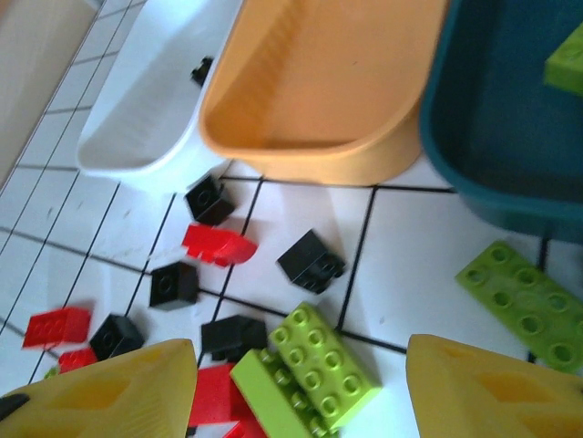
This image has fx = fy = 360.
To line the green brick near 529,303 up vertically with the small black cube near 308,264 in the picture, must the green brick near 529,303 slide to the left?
yes
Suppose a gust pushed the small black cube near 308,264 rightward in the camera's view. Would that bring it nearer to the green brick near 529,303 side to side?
yes
